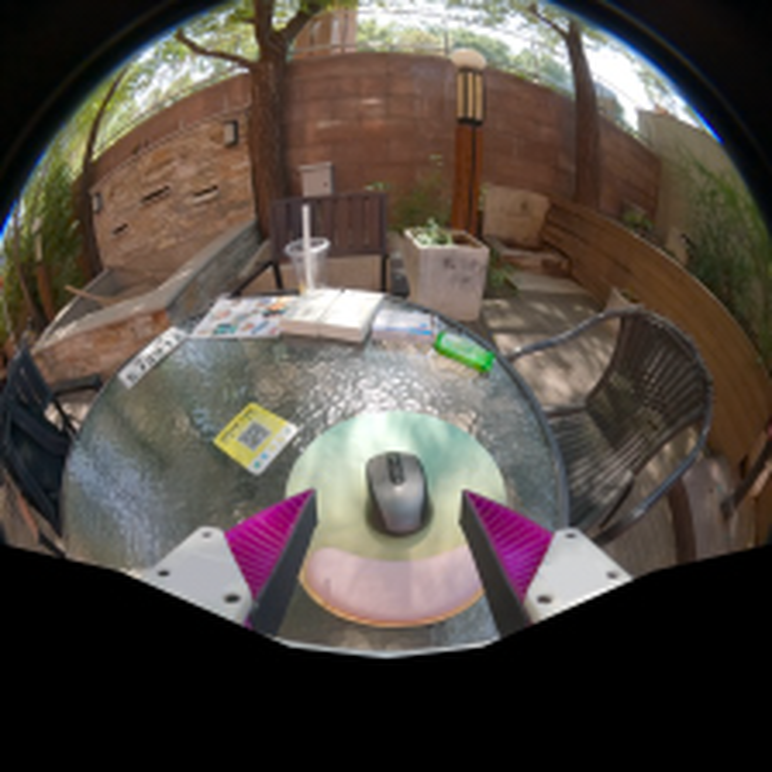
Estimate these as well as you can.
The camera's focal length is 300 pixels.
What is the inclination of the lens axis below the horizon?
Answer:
About 44 degrees
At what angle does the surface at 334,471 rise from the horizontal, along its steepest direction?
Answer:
About 2 degrees
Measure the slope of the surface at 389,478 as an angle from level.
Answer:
About 14 degrees
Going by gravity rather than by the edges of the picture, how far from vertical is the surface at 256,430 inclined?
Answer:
About 90 degrees
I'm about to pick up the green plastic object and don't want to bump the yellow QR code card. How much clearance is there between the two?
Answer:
About 23.7 cm
